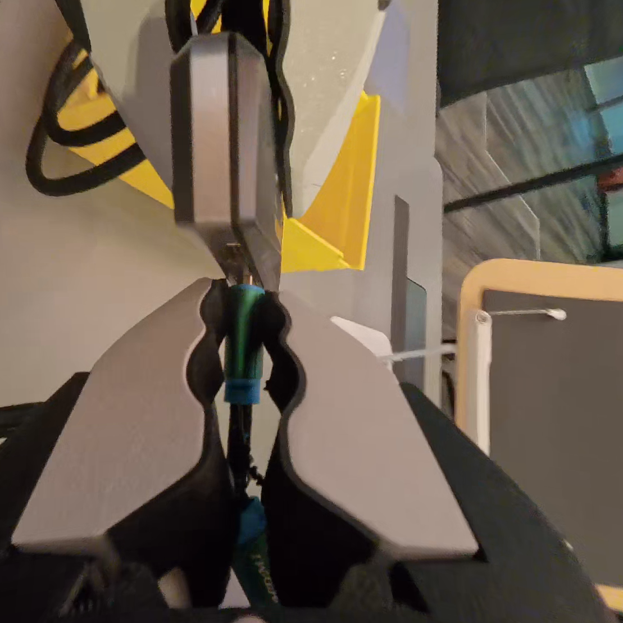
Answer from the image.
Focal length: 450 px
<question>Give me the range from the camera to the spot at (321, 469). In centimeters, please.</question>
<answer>Close to 7.4 cm.</answer>
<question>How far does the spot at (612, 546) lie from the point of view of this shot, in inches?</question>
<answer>Roughly 18.6 in.</answer>
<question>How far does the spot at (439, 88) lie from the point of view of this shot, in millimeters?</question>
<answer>The depth is 1255 mm.</answer>
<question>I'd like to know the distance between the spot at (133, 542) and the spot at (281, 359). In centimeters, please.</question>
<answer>Straight line: 5.1 cm.</answer>
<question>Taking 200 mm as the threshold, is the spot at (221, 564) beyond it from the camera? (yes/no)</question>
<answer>no</answer>
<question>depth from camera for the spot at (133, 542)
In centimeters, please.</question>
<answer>About 5.9 cm from the camera.</answer>
